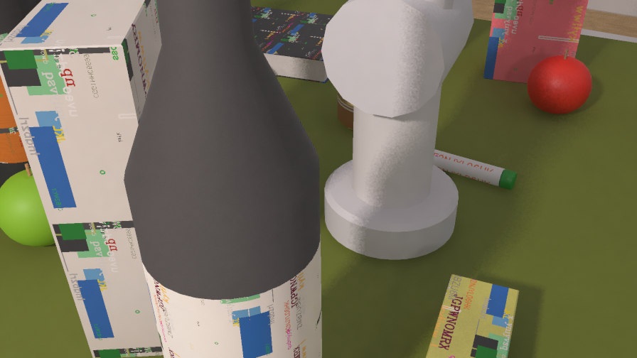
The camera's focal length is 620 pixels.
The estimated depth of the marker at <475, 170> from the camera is 0.55 m.
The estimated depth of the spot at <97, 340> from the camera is 0.39 m.
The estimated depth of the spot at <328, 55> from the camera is 0.40 m.
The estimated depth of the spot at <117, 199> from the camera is 0.33 m.
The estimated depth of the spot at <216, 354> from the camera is 0.25 m.
